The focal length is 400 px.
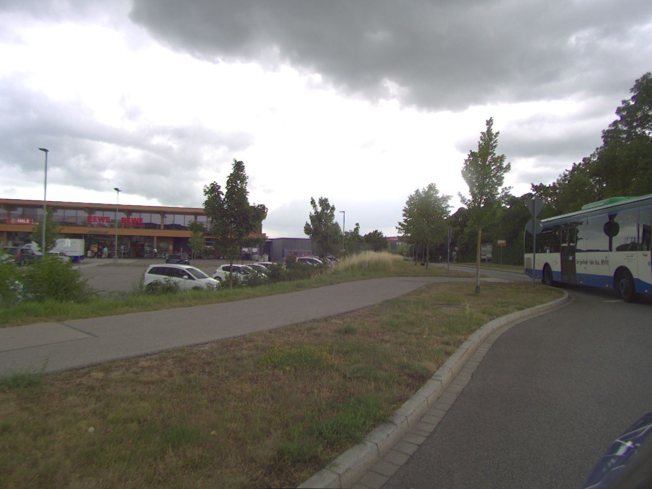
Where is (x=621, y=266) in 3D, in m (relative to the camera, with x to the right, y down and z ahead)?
(9.08, 0.64, 13.03)

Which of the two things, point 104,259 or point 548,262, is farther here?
point 104,259

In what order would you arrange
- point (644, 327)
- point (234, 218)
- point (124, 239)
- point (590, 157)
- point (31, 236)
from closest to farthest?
point (644, 327)
point (234, 218)
point (31, 236)
point (590, 157)
point (124, 239)

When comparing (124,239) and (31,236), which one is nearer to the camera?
(31,236)

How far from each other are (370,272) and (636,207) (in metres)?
11.5

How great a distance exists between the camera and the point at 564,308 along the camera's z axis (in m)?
10.4

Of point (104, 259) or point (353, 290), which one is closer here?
point (353, 290)

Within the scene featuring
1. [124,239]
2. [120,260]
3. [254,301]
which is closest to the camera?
[254,301]

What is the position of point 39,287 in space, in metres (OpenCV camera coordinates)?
(-6.89, 1.00, 9.37)

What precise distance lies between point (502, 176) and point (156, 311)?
11.1 m

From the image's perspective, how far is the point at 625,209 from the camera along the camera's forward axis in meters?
12.8

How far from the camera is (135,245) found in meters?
68.9

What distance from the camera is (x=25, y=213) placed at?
6076 cm

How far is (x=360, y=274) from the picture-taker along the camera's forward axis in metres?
20.4

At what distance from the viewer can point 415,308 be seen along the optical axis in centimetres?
922

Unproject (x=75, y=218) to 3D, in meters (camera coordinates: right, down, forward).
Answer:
(-40.36, -4.01, 62.81)

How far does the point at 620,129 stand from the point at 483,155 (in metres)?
33.6

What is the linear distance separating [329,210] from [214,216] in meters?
16.6

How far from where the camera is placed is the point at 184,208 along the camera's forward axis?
213ft

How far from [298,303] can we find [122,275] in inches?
1022

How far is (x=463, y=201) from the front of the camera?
1299cm

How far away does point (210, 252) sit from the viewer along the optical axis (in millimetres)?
17420

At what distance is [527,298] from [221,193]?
11854 millimetres
